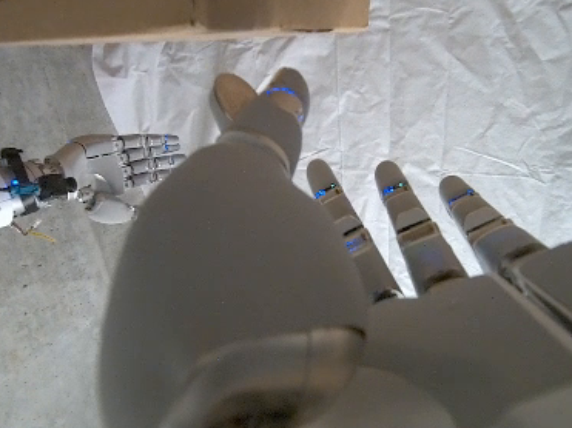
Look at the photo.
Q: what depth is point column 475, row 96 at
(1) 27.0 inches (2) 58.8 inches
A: (1) 27.0 inches
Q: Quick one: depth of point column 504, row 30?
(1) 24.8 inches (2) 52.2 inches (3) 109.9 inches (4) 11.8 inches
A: (1) 24.8 inches
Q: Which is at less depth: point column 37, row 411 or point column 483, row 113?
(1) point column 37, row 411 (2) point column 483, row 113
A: (2) point column 483, row 113
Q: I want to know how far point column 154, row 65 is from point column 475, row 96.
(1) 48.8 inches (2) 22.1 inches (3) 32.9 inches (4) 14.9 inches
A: (3) 32.9 inches
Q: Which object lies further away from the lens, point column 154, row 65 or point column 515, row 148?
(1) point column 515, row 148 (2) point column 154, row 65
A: (2) point column 154, row 65
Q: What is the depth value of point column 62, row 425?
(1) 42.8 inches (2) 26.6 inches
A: (1) 42.8 inches
